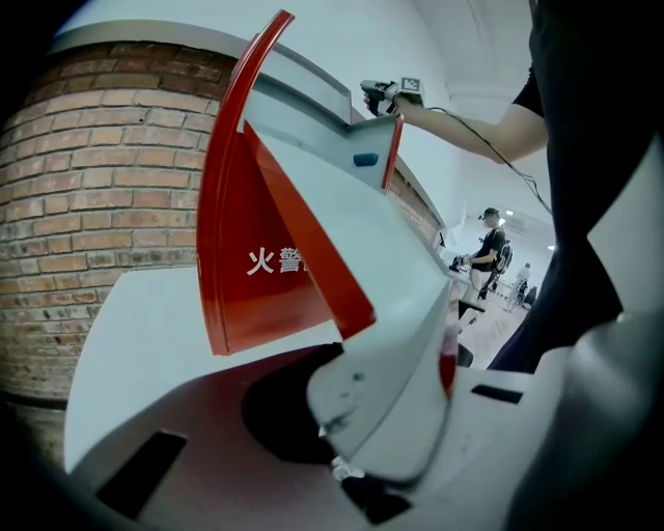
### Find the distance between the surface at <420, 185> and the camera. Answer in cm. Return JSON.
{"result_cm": 107.5}

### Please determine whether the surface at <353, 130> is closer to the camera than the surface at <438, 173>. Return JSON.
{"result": true}

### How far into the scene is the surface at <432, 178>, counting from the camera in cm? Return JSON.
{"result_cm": 118.5}

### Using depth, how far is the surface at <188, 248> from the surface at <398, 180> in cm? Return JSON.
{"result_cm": 130.3}

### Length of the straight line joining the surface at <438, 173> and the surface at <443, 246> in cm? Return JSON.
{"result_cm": 160.7}

